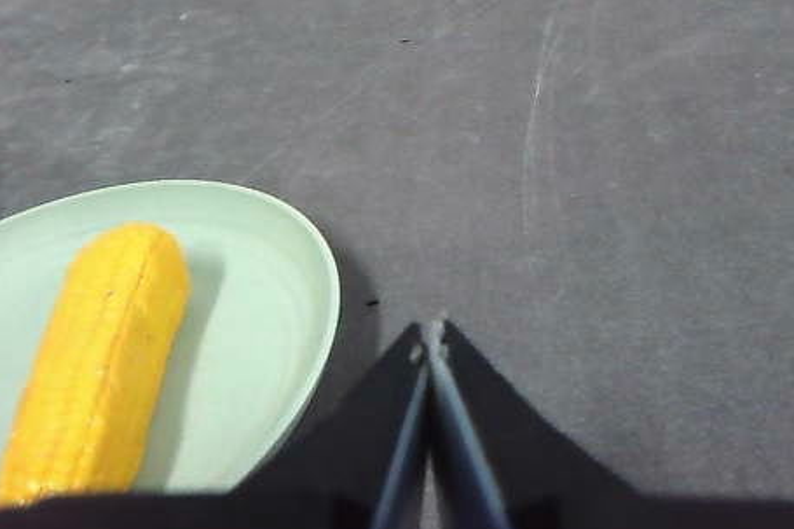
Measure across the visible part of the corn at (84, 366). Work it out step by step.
Real size ≈ 3.9 cm
Edges: (39, 353), (159, 390)
Size in the image = √((159 − 39)² + (390 − 353)²) = 126 px
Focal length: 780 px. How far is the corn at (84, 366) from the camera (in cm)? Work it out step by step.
Depth = focal length × real size / size in the image = 780 × 3.9 / 126 = 24.1 cm
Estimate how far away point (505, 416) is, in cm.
9.6
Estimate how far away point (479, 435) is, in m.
0.09
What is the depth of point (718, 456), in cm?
23.5
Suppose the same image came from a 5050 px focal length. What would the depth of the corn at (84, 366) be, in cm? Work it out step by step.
Depth = focal length × real size / size in the image = 5050 × 3.9 / 126 = 156.3 cm
